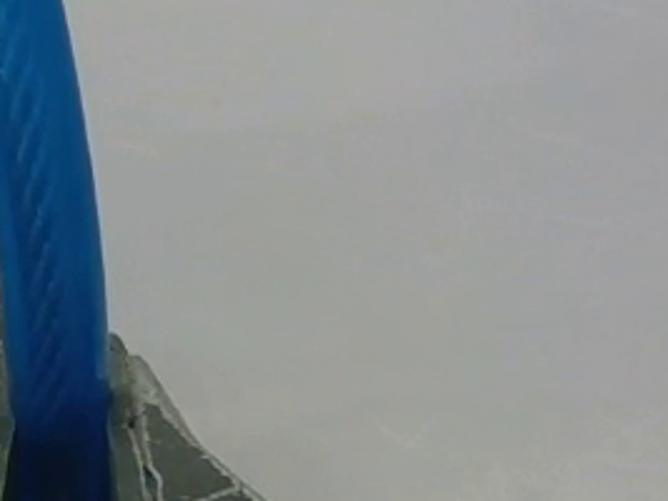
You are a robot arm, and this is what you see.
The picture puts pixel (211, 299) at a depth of 61.2 cm.
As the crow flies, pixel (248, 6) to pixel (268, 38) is 2.0 cm.
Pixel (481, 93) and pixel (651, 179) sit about 10.1 cm from each other.
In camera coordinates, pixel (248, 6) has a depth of 56.6 cm.
